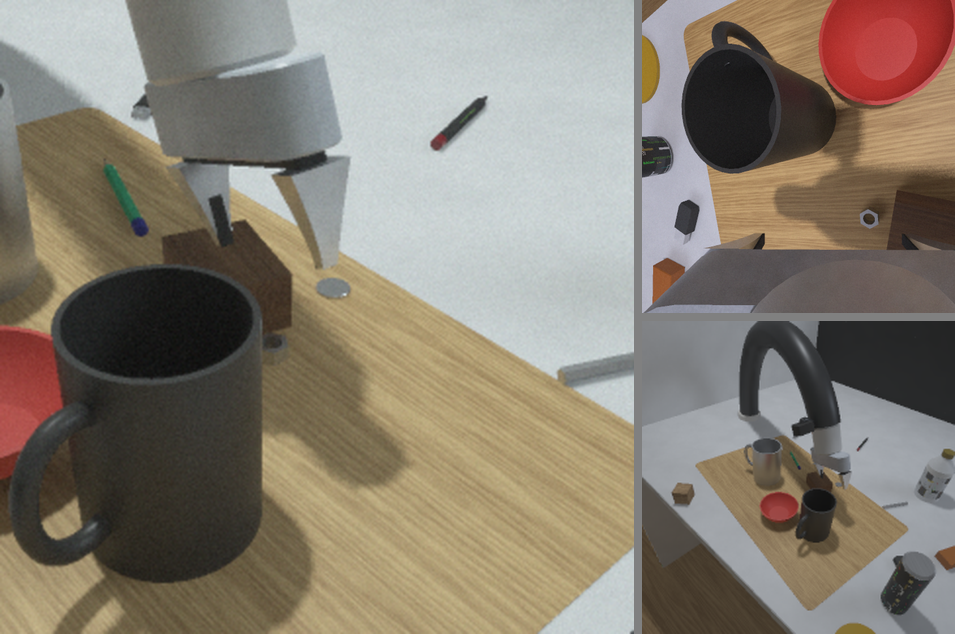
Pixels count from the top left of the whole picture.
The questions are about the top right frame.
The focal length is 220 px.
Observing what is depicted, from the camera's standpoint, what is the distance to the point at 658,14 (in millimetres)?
301

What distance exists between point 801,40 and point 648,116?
252 millimetres

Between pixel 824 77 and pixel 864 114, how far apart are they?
0.05 m

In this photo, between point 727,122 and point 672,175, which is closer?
point 727,122

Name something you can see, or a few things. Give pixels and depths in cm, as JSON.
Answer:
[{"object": "mug", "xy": [747, 106], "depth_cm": 20.5}, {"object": "plug", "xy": [685, 221], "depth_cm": 30.2}, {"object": "block", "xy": [941, 222], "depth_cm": 14.9}, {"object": "nut", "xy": [866, 221], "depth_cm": 20.3}, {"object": "bowl", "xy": [886, 46], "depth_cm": 17.9}]

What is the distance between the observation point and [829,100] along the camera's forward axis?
19.9cm

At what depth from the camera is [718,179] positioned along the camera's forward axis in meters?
0.29

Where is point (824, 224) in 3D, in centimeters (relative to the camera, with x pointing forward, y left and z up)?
(22.8, -2.7, -7.0)

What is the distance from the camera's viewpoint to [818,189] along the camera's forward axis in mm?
226

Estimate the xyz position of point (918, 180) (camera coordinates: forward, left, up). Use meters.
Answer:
(0.183, -0.103, -0.021)

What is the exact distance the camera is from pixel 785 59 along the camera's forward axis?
0.23 meters

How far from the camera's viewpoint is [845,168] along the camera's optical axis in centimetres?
21.1

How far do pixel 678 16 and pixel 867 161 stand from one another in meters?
0.29

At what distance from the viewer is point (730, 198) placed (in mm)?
281

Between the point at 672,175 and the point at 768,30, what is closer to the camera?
the point at 768,30

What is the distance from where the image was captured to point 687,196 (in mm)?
316

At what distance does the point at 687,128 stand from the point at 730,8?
171 millimetres

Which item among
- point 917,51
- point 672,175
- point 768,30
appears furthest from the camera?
point 672,175
